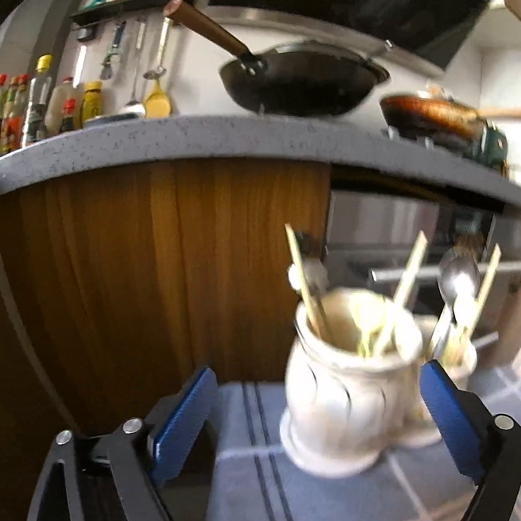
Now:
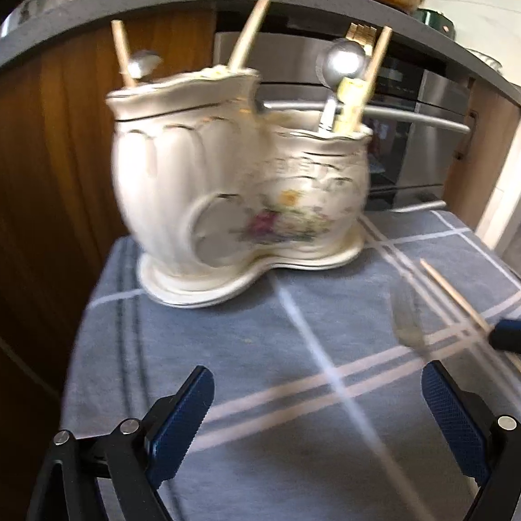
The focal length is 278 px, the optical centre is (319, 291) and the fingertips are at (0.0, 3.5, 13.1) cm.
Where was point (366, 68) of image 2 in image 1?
[479, 288]
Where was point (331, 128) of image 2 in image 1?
[445, 342]
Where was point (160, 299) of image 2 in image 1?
[303, 465]
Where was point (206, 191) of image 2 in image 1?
[379, 428]
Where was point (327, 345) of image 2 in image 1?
[423, 496]
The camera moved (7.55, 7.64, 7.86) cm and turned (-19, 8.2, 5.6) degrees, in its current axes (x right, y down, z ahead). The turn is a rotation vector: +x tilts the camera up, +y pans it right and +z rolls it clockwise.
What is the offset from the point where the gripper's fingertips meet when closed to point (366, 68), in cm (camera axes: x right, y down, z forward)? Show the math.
Same point in image 1: (479, 288)
Lens distortion: too large to triangulate
Depth ≈ 16.0 cm
Right of the camera ≈ 3.6 cm
Down from the camera ≈ -17.1 cm
Offset = (right, down, depth) - fingertips = (3.6, -17.1, 16.0) - (0.0, 3.5, 13.1) = (3.6, -20.6, 2.9) cm
Would closing now pinch that exact spot? no
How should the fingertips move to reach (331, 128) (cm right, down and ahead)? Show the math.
Same point in image 1: (445, 342)
Lens distortion: too large to triangulate
Depth ≈ 18.2 cm
Right of the camera ≈ 0.9 cm
Down from the camera ≈ -12.2 cm
Offset = (right, down, depth) - fingertips = (0.9, -12.2, 18.2) - (0.0, 3.5, 13.1) = (0.9, -15.7, 5.1) cm
Would closing now pinch that exact spot? no
